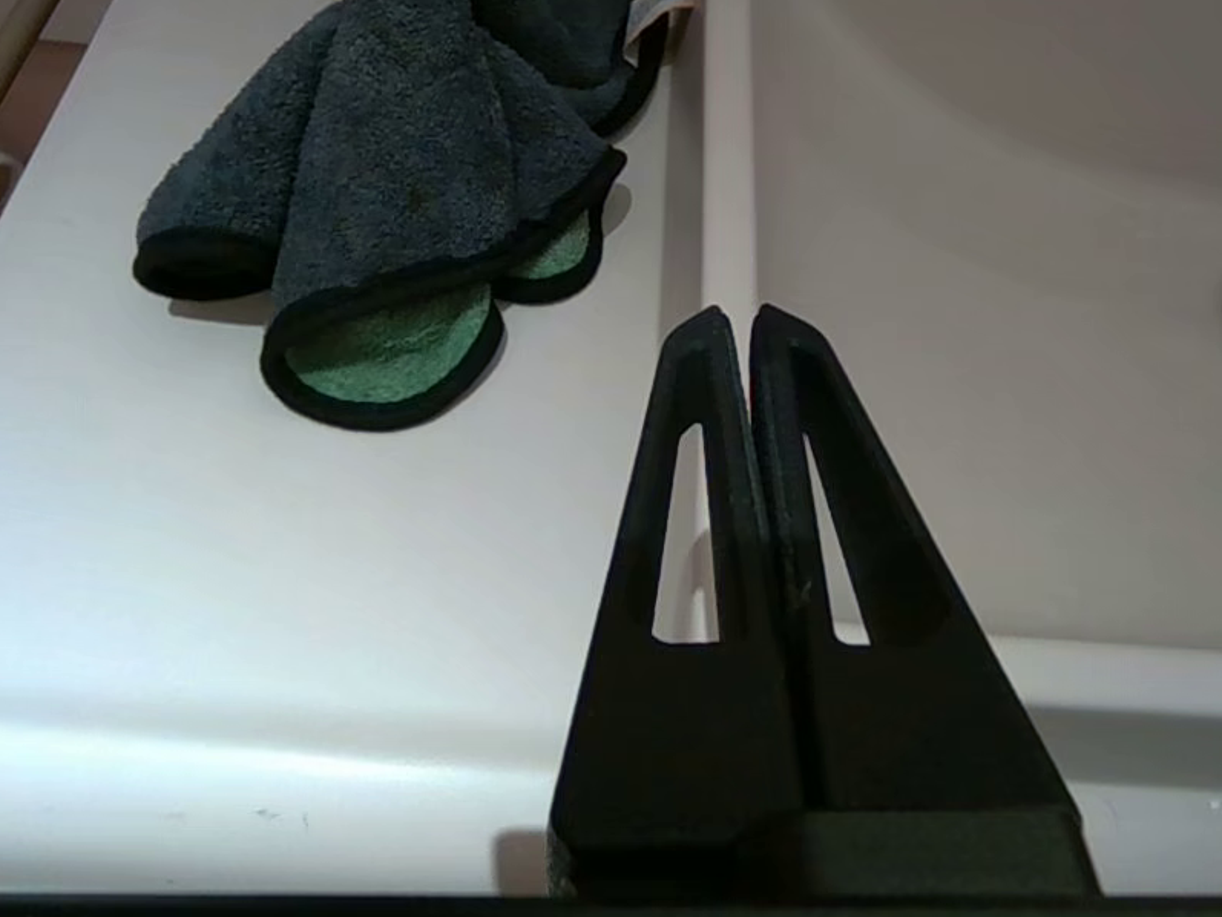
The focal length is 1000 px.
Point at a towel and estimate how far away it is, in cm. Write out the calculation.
Position in the image: (388, 186)
Opposite edges: (304, 28), (600, 246)
Size in the image = √((600 - 304)² + (246 - 28)²) = 368 px
Actual size ≈ 11.7 cm
Distance from the camera = focal length × actual size / size in the image = 1000 × 11.7 / 368 = 31.8 cm
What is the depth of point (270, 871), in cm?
24.2
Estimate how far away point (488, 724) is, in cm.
26.4
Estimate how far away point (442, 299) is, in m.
0.319
